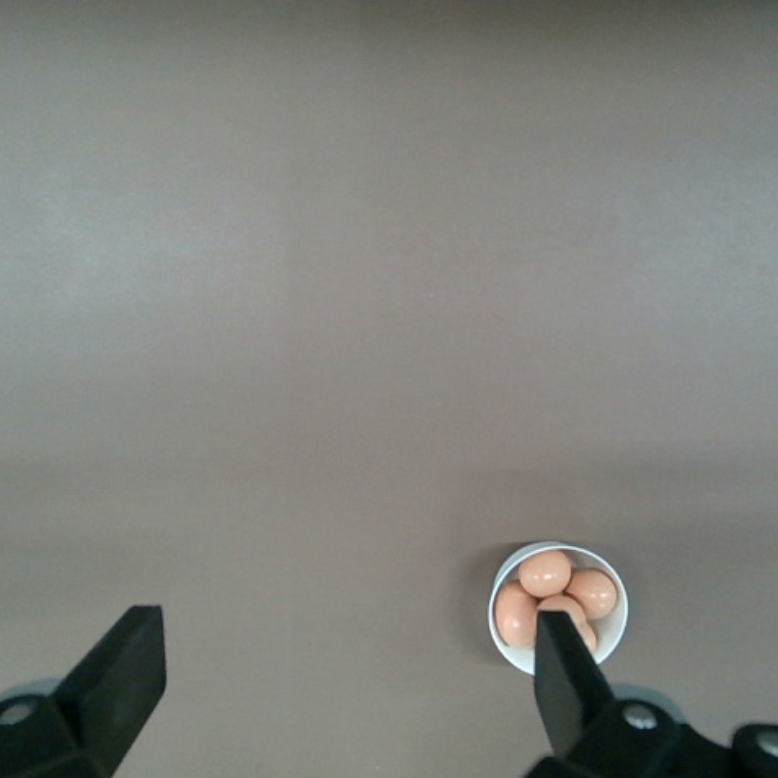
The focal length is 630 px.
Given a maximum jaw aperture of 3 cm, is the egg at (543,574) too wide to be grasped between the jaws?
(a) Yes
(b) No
(a)
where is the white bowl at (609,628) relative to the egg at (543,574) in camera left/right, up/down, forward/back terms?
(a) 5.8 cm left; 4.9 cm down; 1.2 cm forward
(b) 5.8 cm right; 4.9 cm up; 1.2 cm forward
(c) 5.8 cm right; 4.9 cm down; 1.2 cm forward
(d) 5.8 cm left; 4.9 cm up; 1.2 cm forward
(c)
